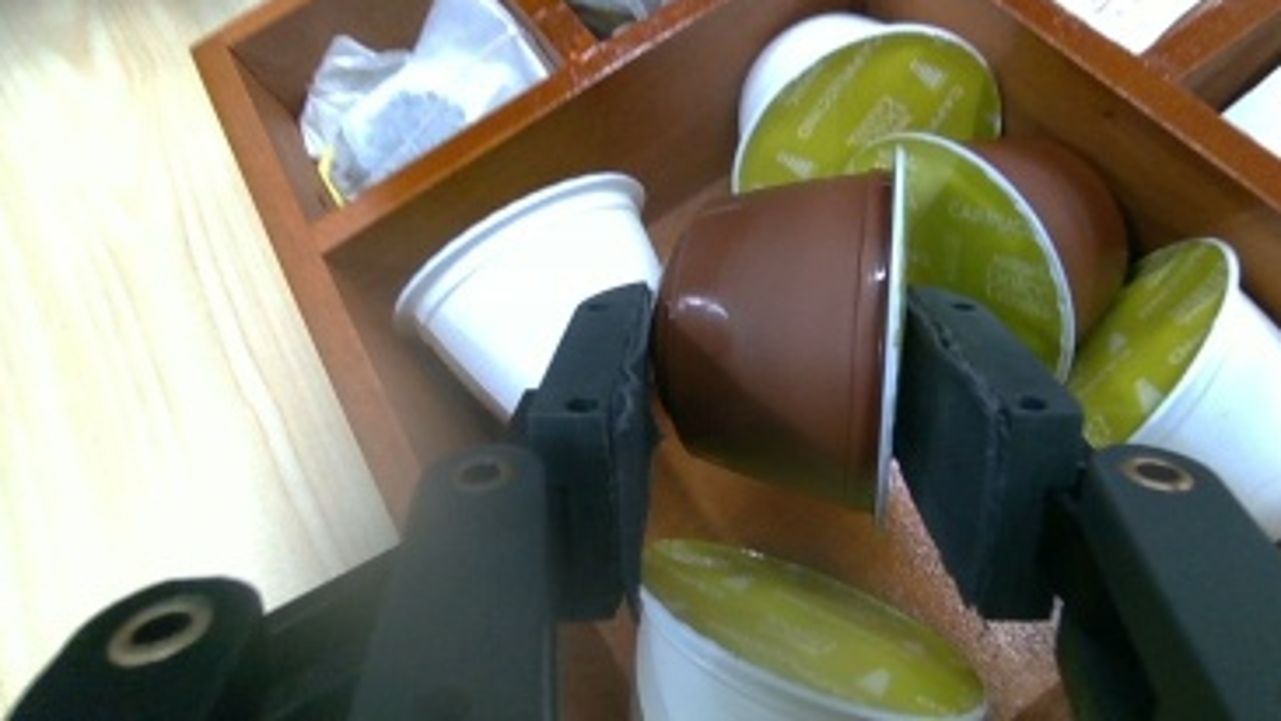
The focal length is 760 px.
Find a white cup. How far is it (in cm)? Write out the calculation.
Pixel: (558, 246)
Edges: (443, 359), (640, 190)
Apparent span = √((640 - 443)² + (359 - 190)²) = 260 px
Real span ≈ 4.6 cm
Distance = focal length × real span / apparent span = 760 × 4.6 / 260 = 13.4 cm
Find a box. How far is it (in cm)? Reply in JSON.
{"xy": [631, 110], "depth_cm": 14.6}
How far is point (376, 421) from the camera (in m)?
0.11
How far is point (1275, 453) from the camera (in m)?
0.10
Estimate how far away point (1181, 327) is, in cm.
10.4
